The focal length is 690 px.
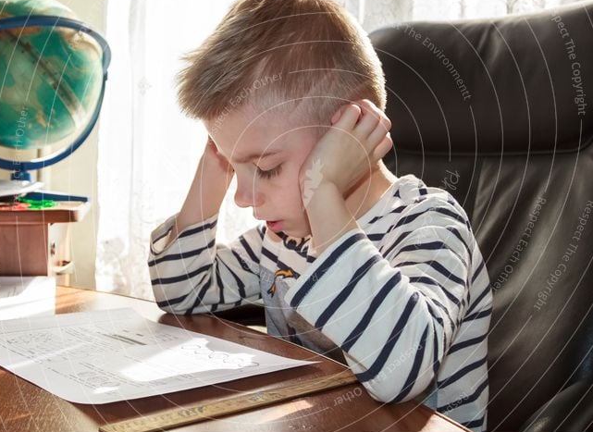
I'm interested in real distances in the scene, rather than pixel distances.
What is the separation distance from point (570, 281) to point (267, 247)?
0.38 metres

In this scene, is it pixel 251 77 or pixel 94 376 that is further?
pixel 251 77

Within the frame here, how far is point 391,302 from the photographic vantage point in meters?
0.56

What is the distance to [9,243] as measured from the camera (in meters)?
0.98

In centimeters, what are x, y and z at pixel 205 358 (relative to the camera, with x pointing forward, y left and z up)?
(59, 8, -12)

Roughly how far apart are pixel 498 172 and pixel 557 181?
0.34ft

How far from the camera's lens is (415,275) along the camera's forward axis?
0.62 metres

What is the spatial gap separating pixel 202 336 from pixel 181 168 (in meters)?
0.88

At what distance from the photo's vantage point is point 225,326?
746mm

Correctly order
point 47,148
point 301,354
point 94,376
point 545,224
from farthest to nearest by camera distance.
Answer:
point 47,148, point 545,224, point 301,354, point 94,376

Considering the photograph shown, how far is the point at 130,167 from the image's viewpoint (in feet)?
4.90

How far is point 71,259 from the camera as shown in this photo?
150 centimetres

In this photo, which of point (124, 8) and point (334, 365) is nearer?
point (334, 365)

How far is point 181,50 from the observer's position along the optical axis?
1.47 metres

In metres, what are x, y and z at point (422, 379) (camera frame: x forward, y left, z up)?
(0.53, -0.10, -0.13)

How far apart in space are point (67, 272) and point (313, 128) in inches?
25.7

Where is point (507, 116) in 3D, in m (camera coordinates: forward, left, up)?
(0.89, -0.27, 0.13)

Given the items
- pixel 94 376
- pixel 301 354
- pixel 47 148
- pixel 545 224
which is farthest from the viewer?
pixel 47 148

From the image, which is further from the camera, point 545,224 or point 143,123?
point 143,123

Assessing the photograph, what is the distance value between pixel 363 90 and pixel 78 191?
967 mm

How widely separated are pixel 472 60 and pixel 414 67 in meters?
0.08

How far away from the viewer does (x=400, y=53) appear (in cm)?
99

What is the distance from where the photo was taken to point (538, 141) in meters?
0.86
